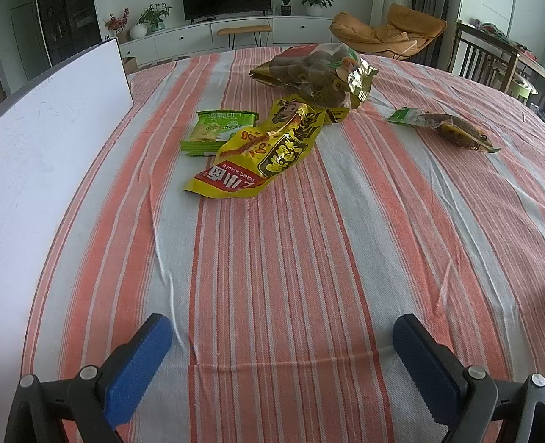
From where the picture was taken, the spot at pixel <485, 315> is about 4.0 inches away.
From where the picture was taken, the spot at pixel <213, 372> is about 3.8 inches away.
From where the picture was taken, the spot at pixel <320, 419> is about 3.2 inches away.
From where the picture was taken, the spot at pixel <149, 239> is about 5.7 inches away.
From where the picture was taken, the spot at pixel <297, 313> is about 4.5 inches away.
